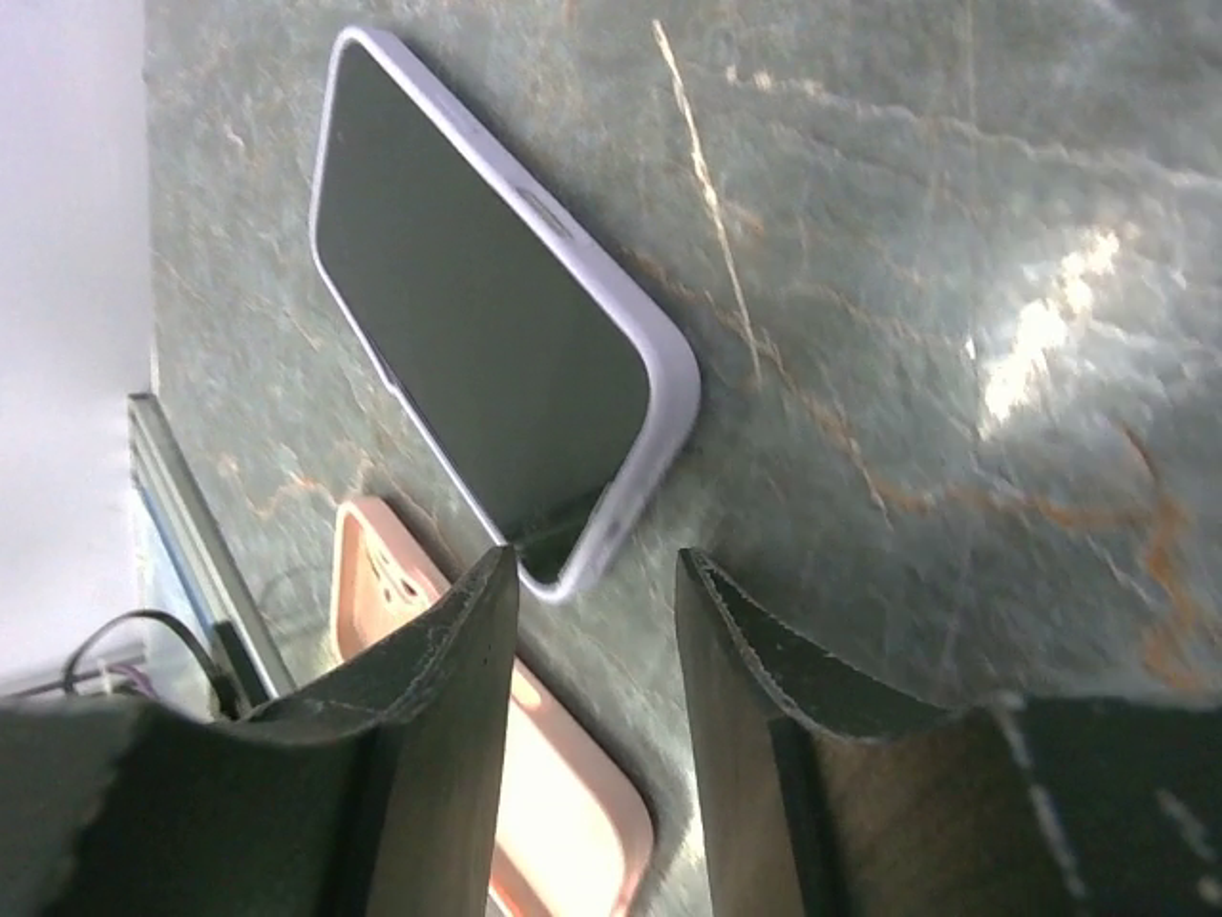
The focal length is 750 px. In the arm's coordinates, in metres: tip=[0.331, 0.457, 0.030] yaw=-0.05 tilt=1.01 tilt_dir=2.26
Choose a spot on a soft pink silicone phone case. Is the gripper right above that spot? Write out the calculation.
Soft pink silicone phone case: pixel (575, 831)
Spot straight below the gripper: (655, 547)
Error right in the picture ≈ -0.032 m
Error up in the picture ≈ -0.090 m
Picture right, in the arm's axes = (cos(yaw), sin(yaw)) = (cos(-0.05), sin(-0.05)) = (0.999, -0.050)
Picture up, in the arm's axes = (-sin(yaw), cos(yaw)) = (0.050, 0.999)
Move = error right × picture right + error up × picture up = -0.032 × (0.999, -0.050) + (-0.090) × (0.050, 0.999) = (-0.036, -0.088) m
Goal = tip + move = (0.331, 0.457) + (-0.036, -0.088) = (0.295, 0.369) m
Distance to move = √((-0.036)² + (-0.088)²) = 0.095 m
Lined up (within 0.02 m)? 0.095 ≥ 0.02, so no
